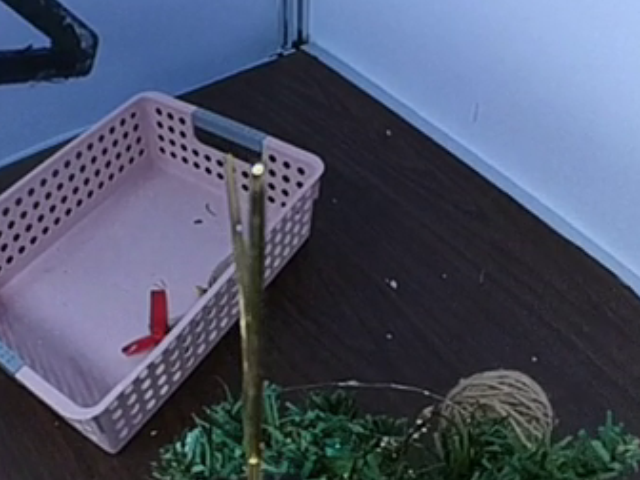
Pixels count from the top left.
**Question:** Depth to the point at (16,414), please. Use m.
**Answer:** roughly 0.448 m

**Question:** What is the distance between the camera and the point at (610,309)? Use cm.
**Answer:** roughly 54.8 cm

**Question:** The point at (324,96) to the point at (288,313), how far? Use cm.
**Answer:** roughly 31.9 cm

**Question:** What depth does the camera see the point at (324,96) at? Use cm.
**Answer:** roughly 75.4 cm

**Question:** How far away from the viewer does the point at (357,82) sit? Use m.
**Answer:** roughly 0.777 m

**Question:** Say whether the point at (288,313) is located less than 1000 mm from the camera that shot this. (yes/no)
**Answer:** yes

